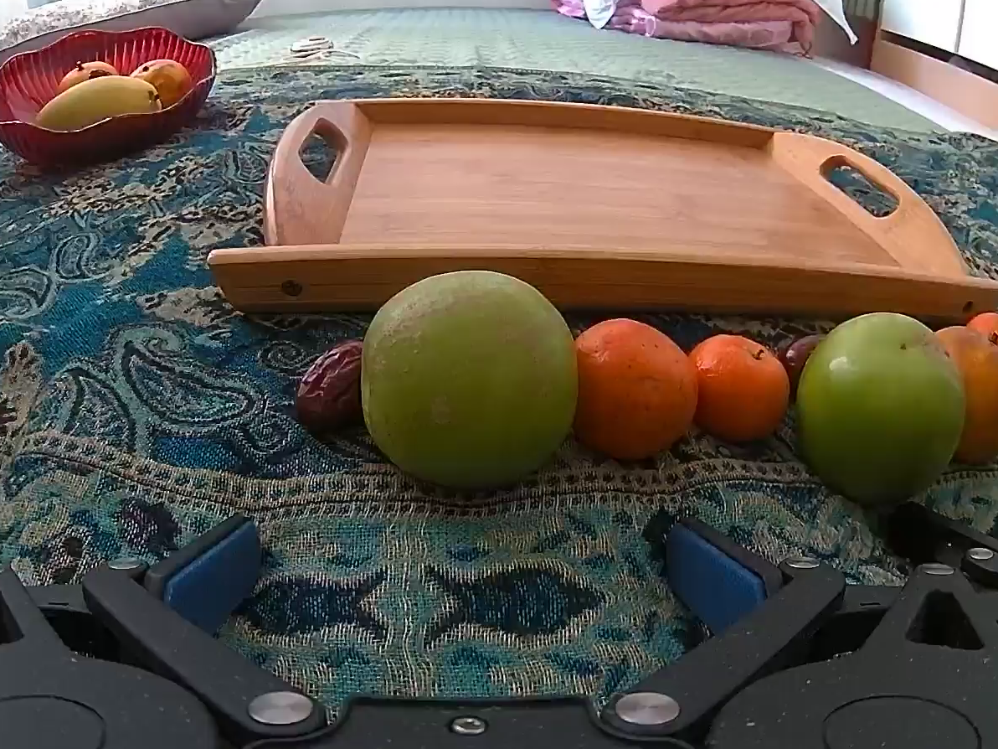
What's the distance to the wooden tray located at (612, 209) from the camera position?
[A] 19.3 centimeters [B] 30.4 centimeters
[B] 30.4 centimeters
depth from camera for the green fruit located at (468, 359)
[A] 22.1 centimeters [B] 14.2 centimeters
[B] 14.2 centimeters
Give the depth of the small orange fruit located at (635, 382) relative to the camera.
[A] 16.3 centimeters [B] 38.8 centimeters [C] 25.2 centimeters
[A] 16.3 centimeters
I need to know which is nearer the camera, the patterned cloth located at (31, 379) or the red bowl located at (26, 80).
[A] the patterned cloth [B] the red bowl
[A] the patterned cloth
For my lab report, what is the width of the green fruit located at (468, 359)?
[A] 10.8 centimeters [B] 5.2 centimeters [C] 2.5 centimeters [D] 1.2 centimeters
[B] 5.2 centimeters
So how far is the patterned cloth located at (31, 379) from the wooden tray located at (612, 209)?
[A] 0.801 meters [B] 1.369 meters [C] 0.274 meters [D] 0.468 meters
[C] 0.274 meters
